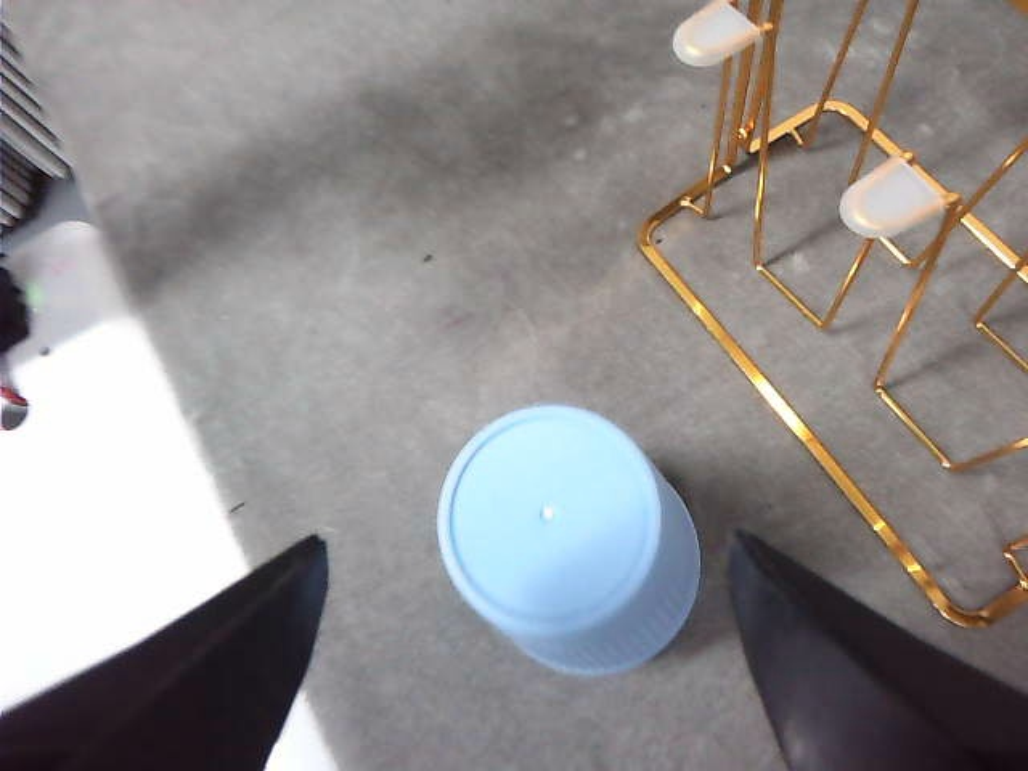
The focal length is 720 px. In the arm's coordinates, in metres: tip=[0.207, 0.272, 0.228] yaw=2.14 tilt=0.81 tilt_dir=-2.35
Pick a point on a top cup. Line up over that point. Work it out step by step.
Top cup: pixel (567, 530)
Where the gripper would land: (579, 600)
Error right in the image ≈ -0.001 m
Error up in the image ≈ 0.016 m
Image right, in the arm's axes = (cos(yaw), sin(yaw)) = (cos(2.14), sin(2.14)) = (-0.539, 0.842)
Image up, in the arm's axes = (-sin(yaw), cos(yaw)) = (-0.842, -0.539)
Move = error right × image right + error up × image up = -0.001 × (-0.539, 0.842) + 0.016 × (-0.842, -0.539) = (-0.013, -0.009) m
New position = tip + move = (0.207, 0.272) + (-0.013, -0.009) = (0.194, 0.263) m
Distance to move = √((-0.013)² + (-0.009)²) = 0.016 m
Lined up already (within 0.02 m)? 0.016 < 0.02, so yes
